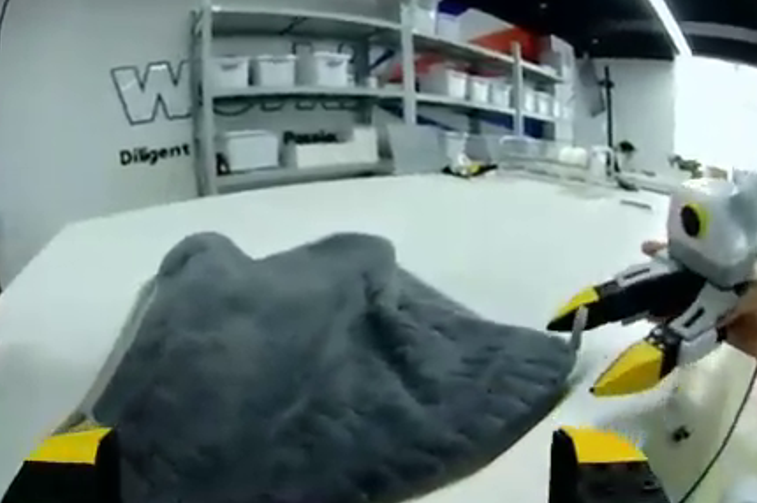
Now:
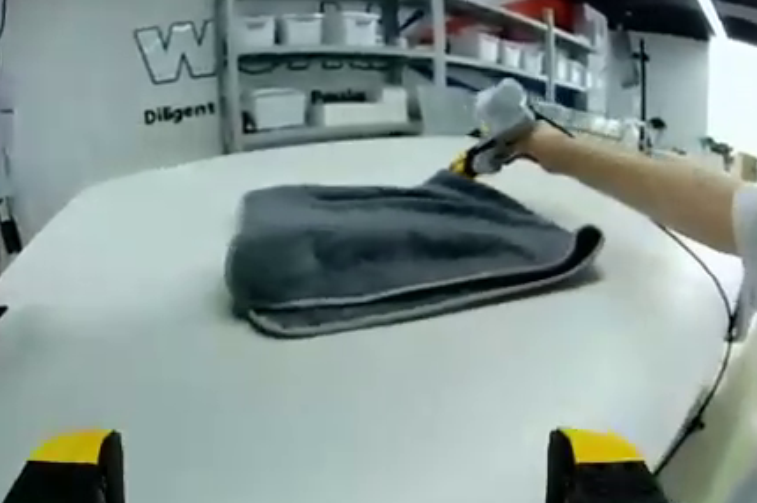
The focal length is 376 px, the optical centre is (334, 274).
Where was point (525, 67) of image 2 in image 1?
[493, 101]
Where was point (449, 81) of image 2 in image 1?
[419, 119]
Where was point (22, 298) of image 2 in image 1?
[6, 335]
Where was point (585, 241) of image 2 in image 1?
moved
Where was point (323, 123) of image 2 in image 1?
[295, 165]
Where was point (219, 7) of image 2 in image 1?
[195, 48]
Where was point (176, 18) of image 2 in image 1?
[153, 58]
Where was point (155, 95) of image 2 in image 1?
[132, 136]
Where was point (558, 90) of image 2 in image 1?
[526, 122]
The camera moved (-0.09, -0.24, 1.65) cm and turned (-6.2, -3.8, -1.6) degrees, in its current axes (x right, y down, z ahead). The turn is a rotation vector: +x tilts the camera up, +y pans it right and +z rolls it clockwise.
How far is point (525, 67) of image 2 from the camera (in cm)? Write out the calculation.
Same point in image 1: (493, 101)
Lens distortion: too large to triangulate
Depth ≈ 282.7 cm
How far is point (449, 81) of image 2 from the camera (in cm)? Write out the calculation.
Same point in image 1: (419, 119)
Lens distortion: too large to triangulate
Depth ≈ 311.8 cm
